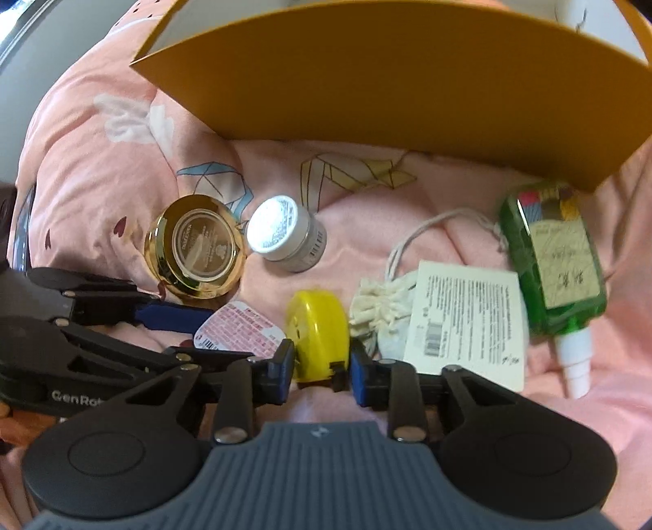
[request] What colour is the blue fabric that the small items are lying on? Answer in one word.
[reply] Pink
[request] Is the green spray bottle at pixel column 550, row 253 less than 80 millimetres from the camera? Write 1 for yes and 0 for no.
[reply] 0
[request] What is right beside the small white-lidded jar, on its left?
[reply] A round gold container is just to the left of the jar.
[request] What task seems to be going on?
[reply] Picking up small items from a bed
